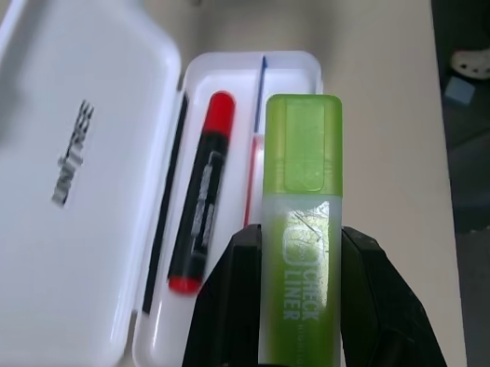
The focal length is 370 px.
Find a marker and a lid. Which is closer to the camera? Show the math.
Marker: at (191, 251), depth ≈ 19.1 cm
Lid: at (303, 135), depth ≈ 10.5 cm
Depths: 10.5 < 19.1
Answer: lid
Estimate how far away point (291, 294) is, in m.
0.10
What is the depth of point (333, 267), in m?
0.10
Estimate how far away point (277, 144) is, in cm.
10.7
